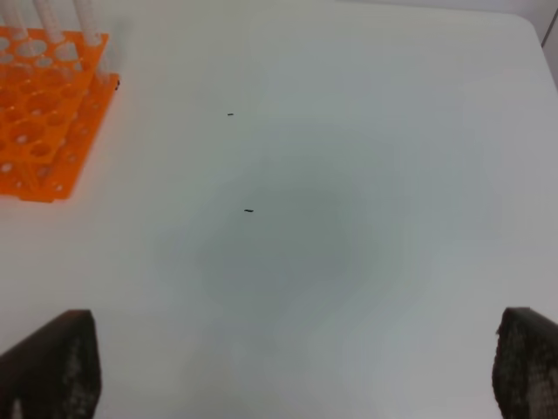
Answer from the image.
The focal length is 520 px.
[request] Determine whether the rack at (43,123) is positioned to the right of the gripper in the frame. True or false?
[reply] False.
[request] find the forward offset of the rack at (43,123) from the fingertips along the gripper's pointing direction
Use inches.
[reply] 12.4 inches.
